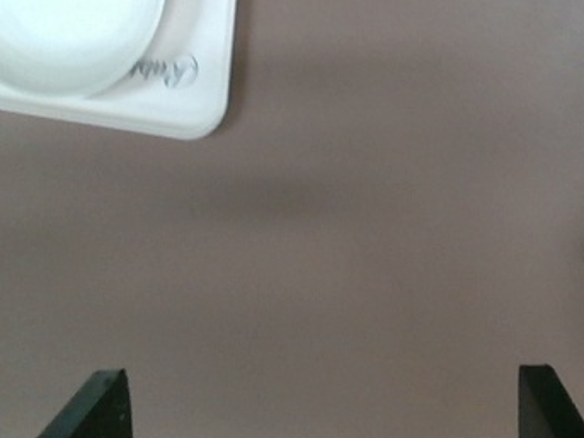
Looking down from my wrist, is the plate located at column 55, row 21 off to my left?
Yes.
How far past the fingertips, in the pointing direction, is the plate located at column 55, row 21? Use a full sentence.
In the pointing direction, the distance still to close between the jaws and the plate located at column 55, row 21 is 359 mm.
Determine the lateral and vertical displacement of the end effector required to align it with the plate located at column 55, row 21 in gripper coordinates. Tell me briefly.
You'd move 227 mm to the left and 110 mm up.
